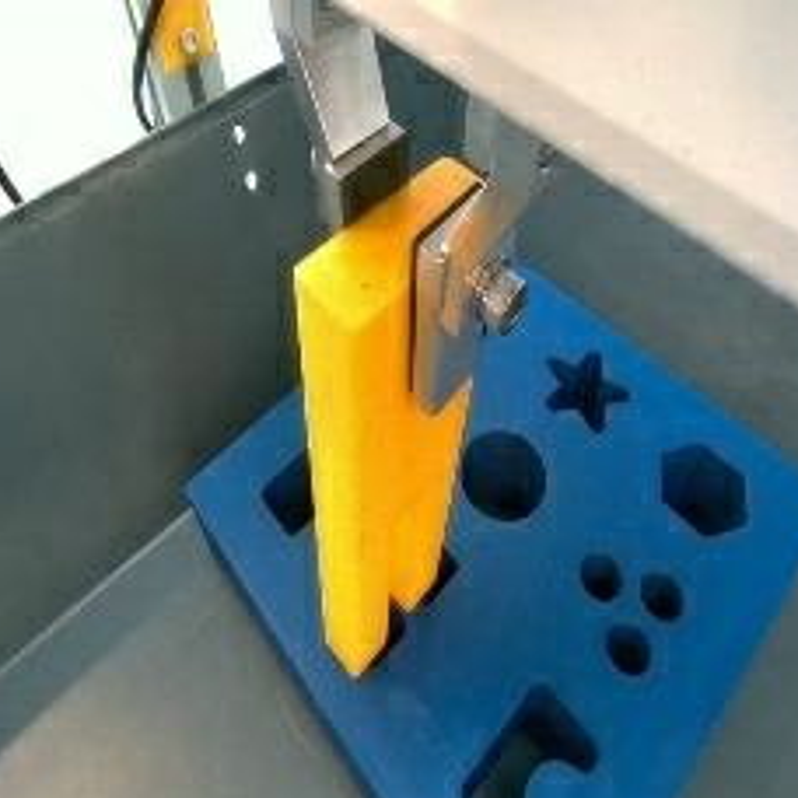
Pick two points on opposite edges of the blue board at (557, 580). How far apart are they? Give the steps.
Real size: about 24.1 cm
Opposite edges: (328, 724), (770, 448)
Size in pixels = sqrt((770 - 328)^2 + (724 - 448)^2) = 521 px
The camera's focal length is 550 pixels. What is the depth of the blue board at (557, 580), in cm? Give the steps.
Distance from the camera = focal length * real size / size in pixels = 550 * 24.1 / 521 = 25.4 cm
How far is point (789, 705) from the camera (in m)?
0.265
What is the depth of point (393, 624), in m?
0.253
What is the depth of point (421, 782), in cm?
21.1
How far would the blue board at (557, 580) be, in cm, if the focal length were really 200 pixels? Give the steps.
Distance from the camera = focal length * real size / size in pixels = 200 * 24.1 / 521 = 9.3 cm
